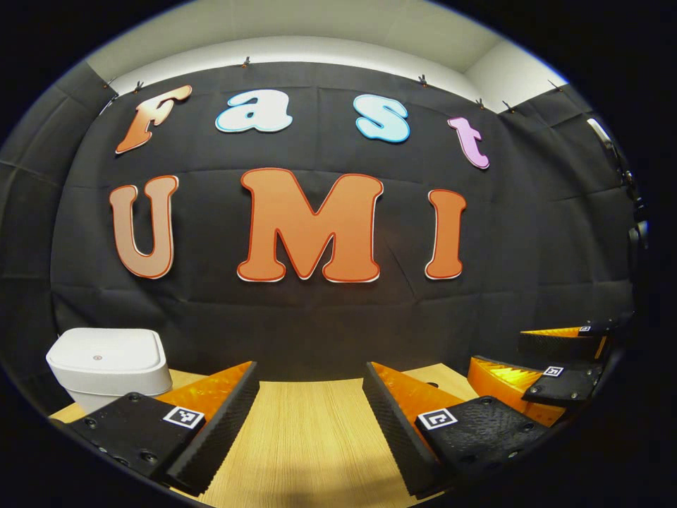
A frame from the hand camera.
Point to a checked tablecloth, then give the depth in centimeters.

I don't see any checked tablecloth in this image.

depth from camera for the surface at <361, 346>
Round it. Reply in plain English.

Measured from the camera, the surface at <361, 346> is 60 centimetres away.

